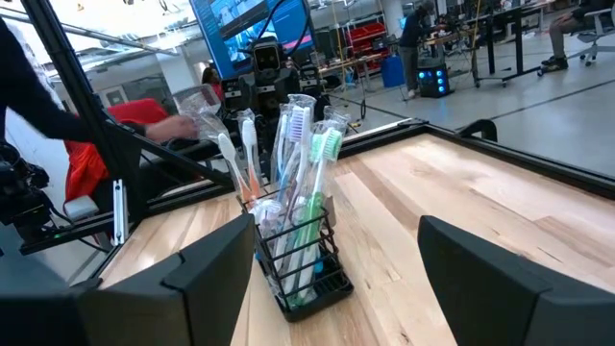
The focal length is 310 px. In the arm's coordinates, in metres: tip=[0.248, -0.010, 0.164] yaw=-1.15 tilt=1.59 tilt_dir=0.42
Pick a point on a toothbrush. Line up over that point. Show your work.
Toothbrush: at (248, 131)
Where the gripper would land: below the image
Error right in the image ≈ -0.091 m
Error up in the image ≈ 0.291 m
Image right, in the arm's axes = (cos(yaw), sin(yaw)) = (cos(-1.15), sin(-1.15)) = (0.408, -0.913)
Image up, in the arm's axes = (-sin(yaw), cos(yaw)) = (0.913, 0.408)
Move = error right × image right + error up × image up = -0.091 × (0.408, -0.913) + 0.291 × (0.913, 0.408) = (0.229, 0.202) m
Goal = tip + move = (0.248, -0.010) + (0.229, 0.202) = (0.477, 0.192) m
Distance to move = √(0.229² + 0.202²) = 0.305 m
Lined up before the move (within 0.02 m)? 0.305 ≥ 0.02, so no
